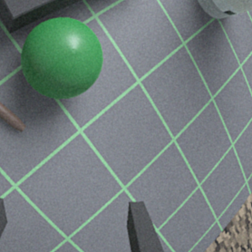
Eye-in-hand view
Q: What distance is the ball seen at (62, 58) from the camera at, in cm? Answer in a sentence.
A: The distance between the lens and the ball seen at (62, 58) is 10.7 cm.
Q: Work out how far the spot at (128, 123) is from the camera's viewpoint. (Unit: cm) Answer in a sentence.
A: In this image, the depth of the spot at (128, 123) is roughly 17.4 cm.
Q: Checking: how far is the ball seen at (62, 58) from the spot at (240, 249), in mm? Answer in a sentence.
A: In the real scene, the ball seen at (62, 58) and the spot at (240, 249) are separated by 1631 mm, point to point.
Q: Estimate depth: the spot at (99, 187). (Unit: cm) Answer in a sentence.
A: Looking through the camera, the spot at (99, 187) is about 16.8 cm away.
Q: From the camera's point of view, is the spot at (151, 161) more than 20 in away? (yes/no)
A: No
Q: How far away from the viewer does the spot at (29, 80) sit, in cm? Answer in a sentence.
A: From the viewpoint of this photo, the spot at (29, 80) is 11.7 cm away.
